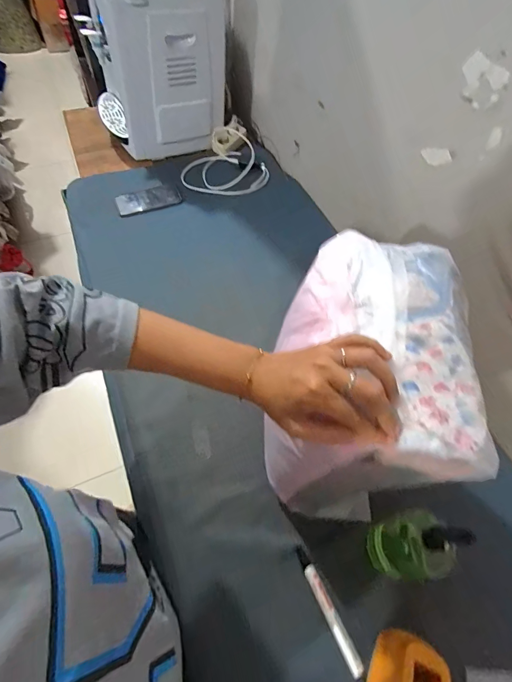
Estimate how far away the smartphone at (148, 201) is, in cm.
101.8
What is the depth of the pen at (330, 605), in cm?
51.2
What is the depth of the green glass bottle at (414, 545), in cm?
49.3
